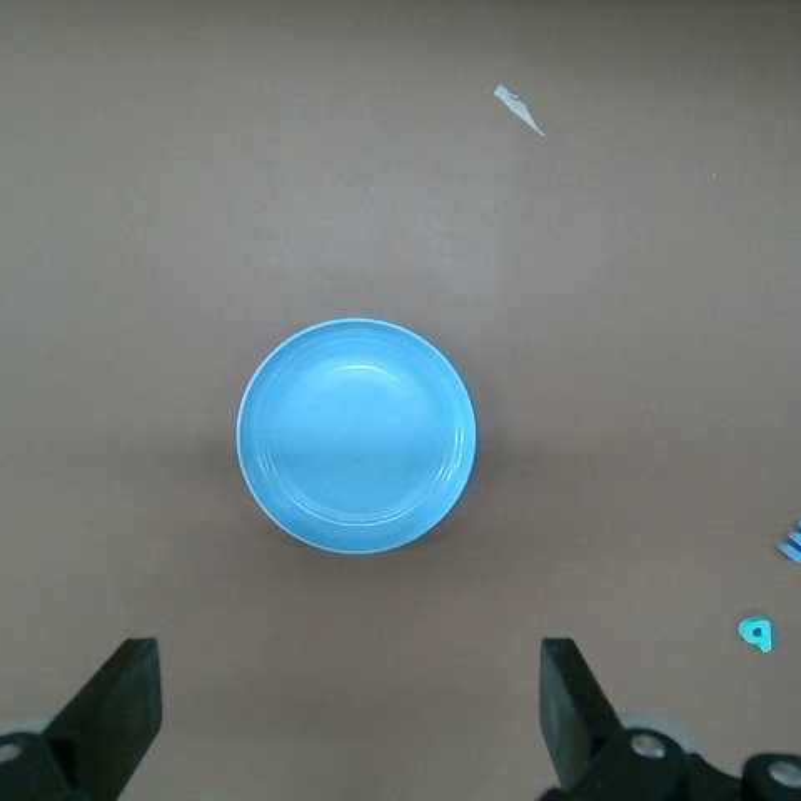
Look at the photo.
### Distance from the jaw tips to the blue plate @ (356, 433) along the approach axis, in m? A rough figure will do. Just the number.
0.39

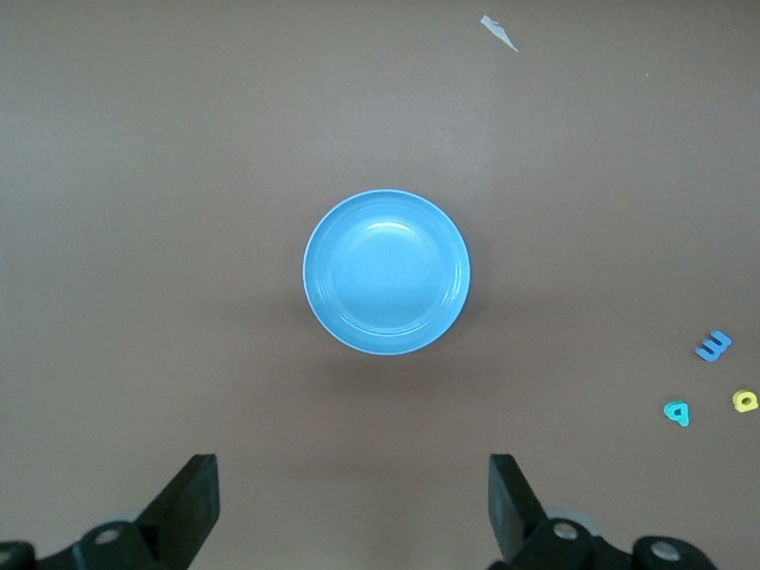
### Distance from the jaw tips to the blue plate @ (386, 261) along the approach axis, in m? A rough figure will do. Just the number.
0.40

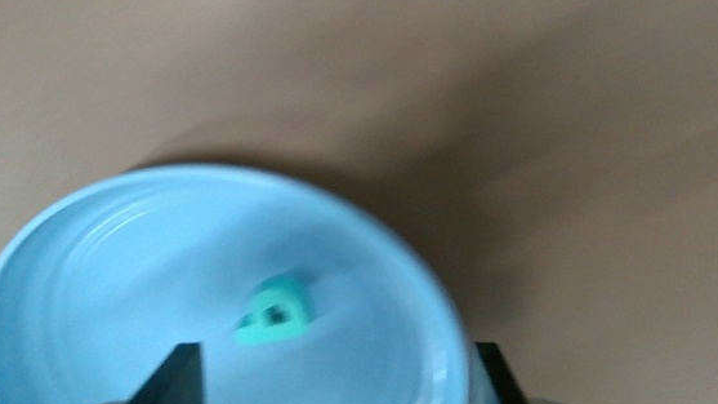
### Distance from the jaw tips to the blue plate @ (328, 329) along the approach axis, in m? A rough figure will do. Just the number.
0.04

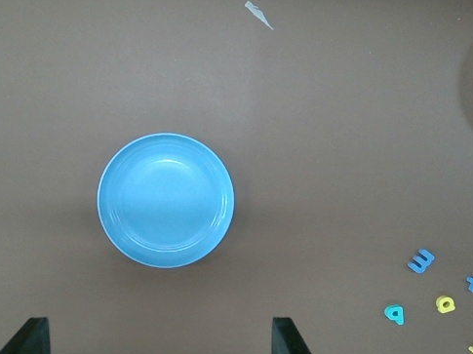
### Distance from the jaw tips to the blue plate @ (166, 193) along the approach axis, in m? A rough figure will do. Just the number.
0.40

